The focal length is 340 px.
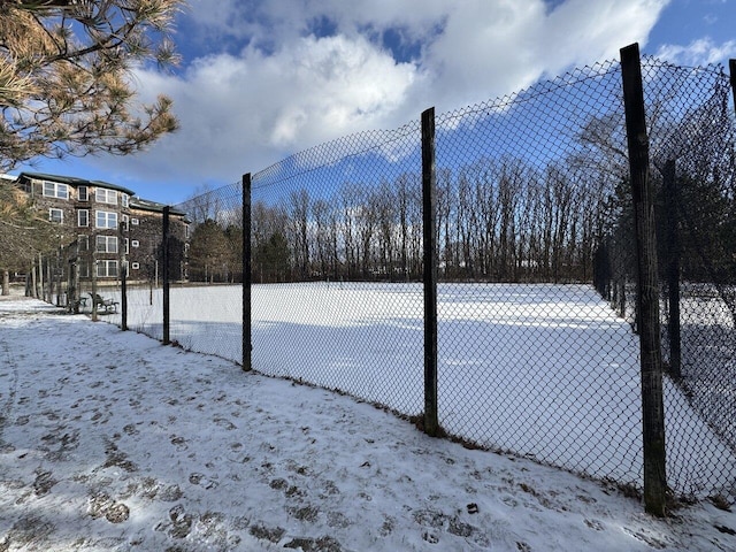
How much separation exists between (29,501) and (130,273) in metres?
11.5

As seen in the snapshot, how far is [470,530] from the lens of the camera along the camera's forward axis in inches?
65.4

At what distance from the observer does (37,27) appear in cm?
220

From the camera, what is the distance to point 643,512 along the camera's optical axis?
1.76m

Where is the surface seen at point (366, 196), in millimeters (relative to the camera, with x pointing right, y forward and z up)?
(-17, 3307, 776)

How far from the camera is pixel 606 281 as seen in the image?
7.89 metres

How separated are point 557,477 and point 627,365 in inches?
133

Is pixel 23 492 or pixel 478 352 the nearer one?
pixel 23 492

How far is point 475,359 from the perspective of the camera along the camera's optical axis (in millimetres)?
4906

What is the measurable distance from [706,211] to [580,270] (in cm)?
168

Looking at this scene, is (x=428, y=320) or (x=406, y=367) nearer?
(x=428, y=320)

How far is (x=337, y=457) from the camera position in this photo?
2.33m

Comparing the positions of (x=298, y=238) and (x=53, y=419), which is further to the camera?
(x=298, y=238)

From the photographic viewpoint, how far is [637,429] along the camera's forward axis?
275 cm

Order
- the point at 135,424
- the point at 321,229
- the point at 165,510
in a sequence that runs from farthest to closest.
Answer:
the point at 321,229 > the point at 135,424 > the point at 165,510

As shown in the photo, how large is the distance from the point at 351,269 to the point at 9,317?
11153mm

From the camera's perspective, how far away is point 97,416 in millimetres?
3006

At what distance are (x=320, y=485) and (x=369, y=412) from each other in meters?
1.07

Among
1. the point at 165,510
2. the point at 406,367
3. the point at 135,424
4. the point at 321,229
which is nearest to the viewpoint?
the point at 165,510

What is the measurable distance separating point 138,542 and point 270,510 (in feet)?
1.96

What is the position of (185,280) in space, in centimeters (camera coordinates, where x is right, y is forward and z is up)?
(-407, 761, -9)

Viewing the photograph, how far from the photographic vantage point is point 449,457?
7.60 feet

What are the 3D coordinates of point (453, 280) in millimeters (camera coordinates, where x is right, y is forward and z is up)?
(729, 2900, -34)
